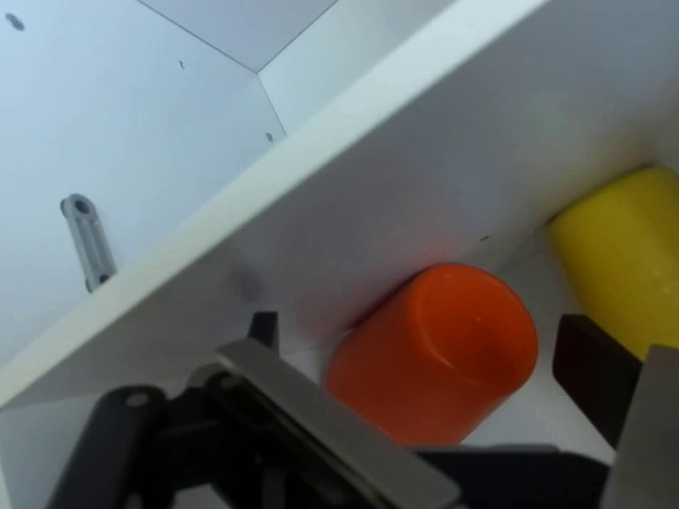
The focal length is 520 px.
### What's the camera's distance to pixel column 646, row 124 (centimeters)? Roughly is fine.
Roughly 17 cm.

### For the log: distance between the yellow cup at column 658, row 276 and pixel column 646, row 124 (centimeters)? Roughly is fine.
Roughly 7 cm.

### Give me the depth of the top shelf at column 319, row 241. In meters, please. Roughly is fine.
Roughly 0.13 m.

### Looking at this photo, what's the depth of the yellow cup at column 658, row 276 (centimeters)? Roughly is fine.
Roughly 20 cm.

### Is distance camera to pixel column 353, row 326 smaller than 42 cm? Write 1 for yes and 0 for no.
1

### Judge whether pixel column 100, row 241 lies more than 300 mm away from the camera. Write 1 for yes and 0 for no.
0

